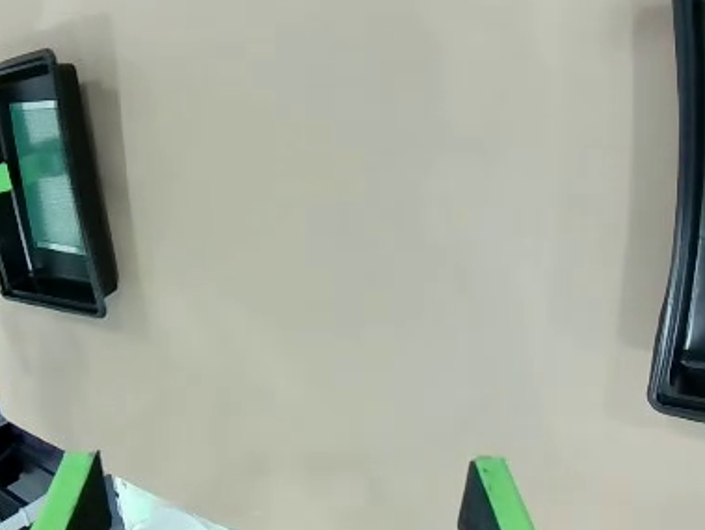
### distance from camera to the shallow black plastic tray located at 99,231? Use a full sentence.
Along the camera's viewing axis, the shallow black plastic tray located at 99,231 is 43.9 cm out.

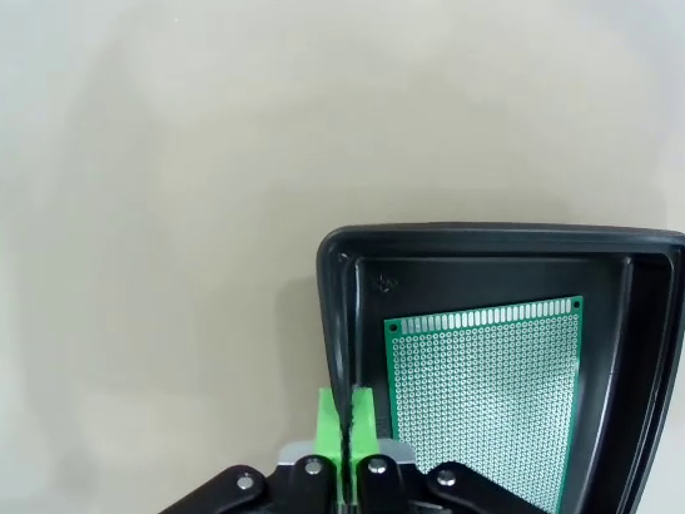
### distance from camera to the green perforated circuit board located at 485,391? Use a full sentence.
Along the camera's viewing axis, the green perforated circuit board located at 485,391 is 16.7 cm out.

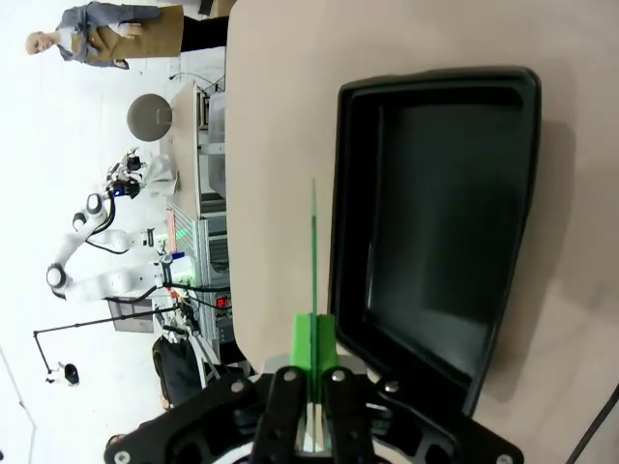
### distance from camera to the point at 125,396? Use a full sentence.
Along the camera's viewing axis, the point at 125,396 is 275.0 cm out.

